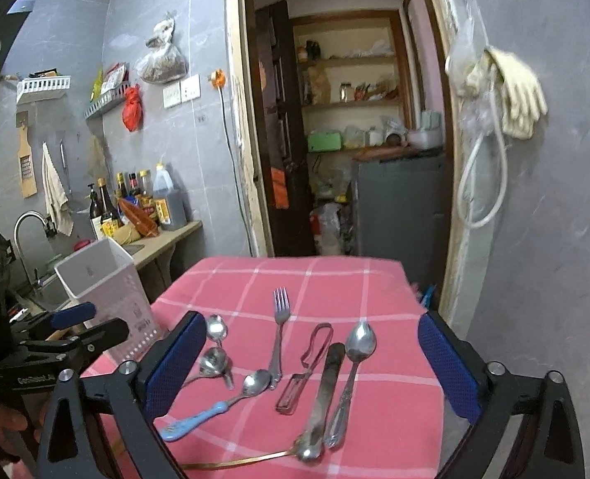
The estimated depth of the ladle located at (213, 366) from the camera is 28.3 centimeters.
The long-handled spoon located at (352, 370) sits 25.1 centimeters from the camera.
Between the spot at (320, 82) and the knife located at (327, 389), the greater distance from the camera belongs to the spot at (320, 82).
A string stretched from the knife located at (327, 389) to the ladle located at (213, 366) would measure 14.6 centimeters.
Given the spot at (318, 80) and the spot at (417, 88), the farther one from the lens is the spot at (318, 80).
Relative to the camera, the spot at (484, 336) sits at a depth of 68.2 centimeters.
The spot at (145, 370) sits 6.5 centimeters from the camera.
The spot at (437, 140) is at a depth of 106.8 centimeters.
